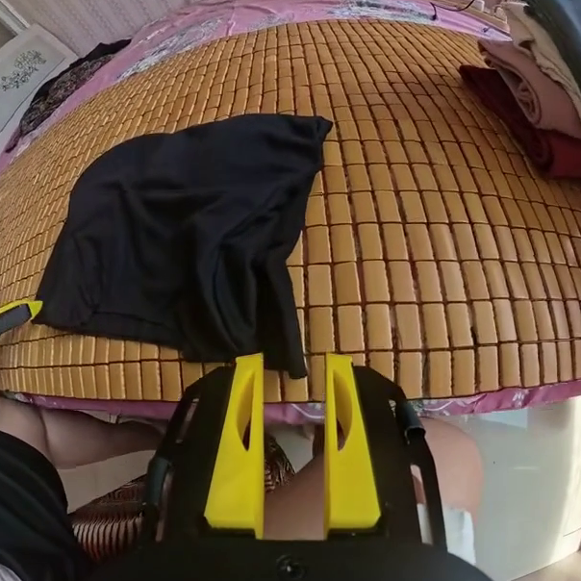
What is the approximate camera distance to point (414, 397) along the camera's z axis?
0.188 meters

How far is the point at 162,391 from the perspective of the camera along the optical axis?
222 mm

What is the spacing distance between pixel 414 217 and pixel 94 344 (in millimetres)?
358

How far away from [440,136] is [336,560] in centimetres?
38.2

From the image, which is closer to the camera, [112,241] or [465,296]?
[465,296]

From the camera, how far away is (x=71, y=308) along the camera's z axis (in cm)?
26.5

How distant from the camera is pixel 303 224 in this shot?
0.253 m

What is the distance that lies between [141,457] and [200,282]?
86.1 centimetres

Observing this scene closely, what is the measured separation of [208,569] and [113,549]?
324mm

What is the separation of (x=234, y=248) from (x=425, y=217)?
0.592ft

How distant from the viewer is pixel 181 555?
33 millimetres

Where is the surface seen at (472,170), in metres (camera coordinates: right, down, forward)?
(0.199, -0.145, 0.252)

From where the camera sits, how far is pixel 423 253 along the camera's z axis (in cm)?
22.6

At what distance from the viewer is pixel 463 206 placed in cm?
23.7

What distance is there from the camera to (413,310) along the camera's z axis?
209 millimetres

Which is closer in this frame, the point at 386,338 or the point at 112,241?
the point at 386,338

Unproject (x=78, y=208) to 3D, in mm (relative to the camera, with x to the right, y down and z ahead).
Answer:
(-295, -134, 310)

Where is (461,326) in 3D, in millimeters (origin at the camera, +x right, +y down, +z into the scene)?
(143, 24, 198)

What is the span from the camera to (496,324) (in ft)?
0.632

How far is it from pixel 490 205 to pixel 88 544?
612 mm

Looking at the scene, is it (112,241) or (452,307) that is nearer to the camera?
(452,307)
